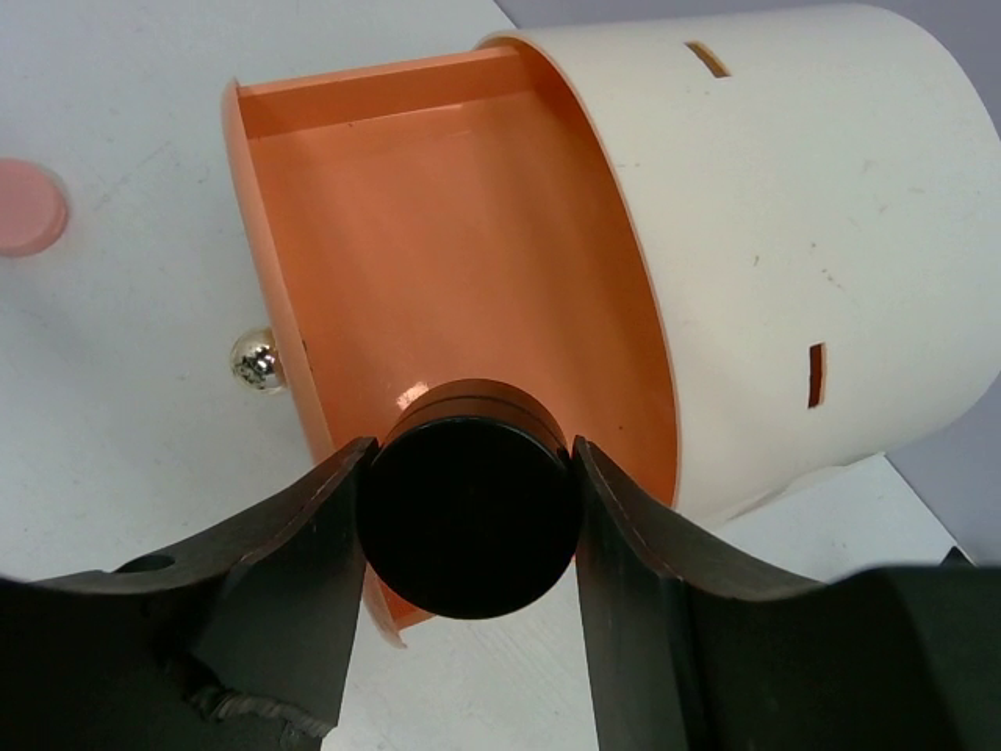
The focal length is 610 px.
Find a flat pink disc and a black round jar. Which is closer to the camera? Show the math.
Flat pink disc: pixel (27, 205), depth ≈ 35.3 cm
Black round jar: pixel (466, 524), depth ≈ 12.7 cm
Comparison: 12.7 < 35.3
Answer: black round jar
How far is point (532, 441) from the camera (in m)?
0.122
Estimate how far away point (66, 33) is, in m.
0.385
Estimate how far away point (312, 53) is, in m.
0.423
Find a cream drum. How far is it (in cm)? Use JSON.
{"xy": [782, 235], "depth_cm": 19.2}
